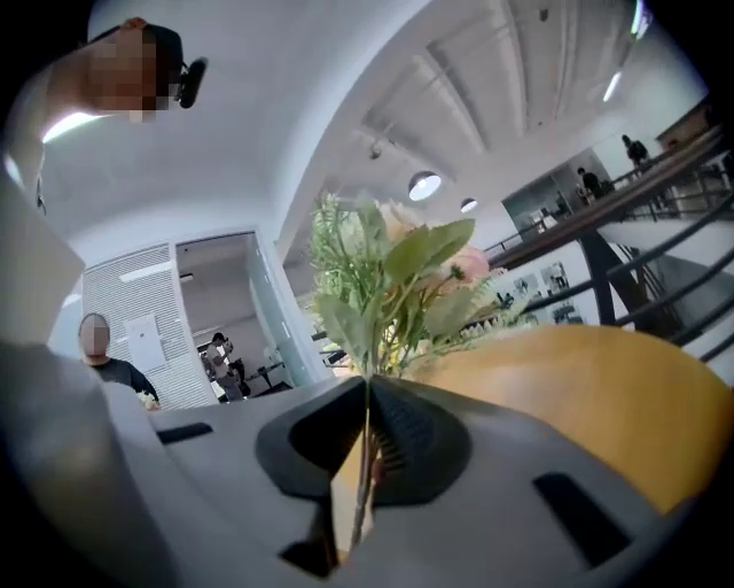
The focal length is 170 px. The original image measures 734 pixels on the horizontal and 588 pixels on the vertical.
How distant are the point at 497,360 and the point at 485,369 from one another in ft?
0.14

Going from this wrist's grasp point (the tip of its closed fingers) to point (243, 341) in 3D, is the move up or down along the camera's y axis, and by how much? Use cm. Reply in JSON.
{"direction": "down", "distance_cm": 104.1}

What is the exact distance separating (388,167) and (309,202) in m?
2.85

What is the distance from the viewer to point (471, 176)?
4.33 meters

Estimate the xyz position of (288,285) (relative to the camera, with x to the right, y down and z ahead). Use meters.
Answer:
(-0.839, -0.083, 1.734)

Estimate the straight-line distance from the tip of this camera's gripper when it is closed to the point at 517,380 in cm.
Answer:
38.2

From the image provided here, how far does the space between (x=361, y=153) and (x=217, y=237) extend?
276.9 cm

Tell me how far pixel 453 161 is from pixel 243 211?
5327 millimetres

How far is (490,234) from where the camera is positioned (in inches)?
186.62

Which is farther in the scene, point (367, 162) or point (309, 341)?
point (367, 162)

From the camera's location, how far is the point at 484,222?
472.2cm

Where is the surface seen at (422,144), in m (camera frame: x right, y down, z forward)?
(1.234, -3.363, 3.102)

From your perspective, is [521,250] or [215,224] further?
[215,224]

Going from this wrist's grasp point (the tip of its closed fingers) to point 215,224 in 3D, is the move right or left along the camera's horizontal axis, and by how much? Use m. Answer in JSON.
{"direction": "left", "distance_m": 1.635}

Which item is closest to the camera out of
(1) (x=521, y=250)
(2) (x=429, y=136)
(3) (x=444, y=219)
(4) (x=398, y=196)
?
(1) (x=521, y=250)

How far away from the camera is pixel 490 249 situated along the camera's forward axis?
486.9cm

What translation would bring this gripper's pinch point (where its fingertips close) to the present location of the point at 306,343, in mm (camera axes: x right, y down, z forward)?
(-601, 452, 1529)

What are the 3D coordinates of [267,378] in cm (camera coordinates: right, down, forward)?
(-182.5, 155.2, 272.0)

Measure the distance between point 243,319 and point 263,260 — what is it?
2692mm

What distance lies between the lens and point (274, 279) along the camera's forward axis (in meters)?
1.67

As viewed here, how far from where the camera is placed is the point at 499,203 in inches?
165.56

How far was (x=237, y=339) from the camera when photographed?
10.825ft

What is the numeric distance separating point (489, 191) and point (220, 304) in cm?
786.5

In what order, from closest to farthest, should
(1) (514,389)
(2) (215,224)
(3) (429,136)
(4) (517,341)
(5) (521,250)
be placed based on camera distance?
1. (1) (514,389)
2. (4) (517,341)
3. (5) (521,250)
4. (2) (215,224)
5. (3) (429,136)

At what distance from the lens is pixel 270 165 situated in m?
1.64

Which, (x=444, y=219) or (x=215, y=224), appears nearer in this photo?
(x=215, y=224)

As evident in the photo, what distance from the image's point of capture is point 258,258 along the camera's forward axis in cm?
178.3
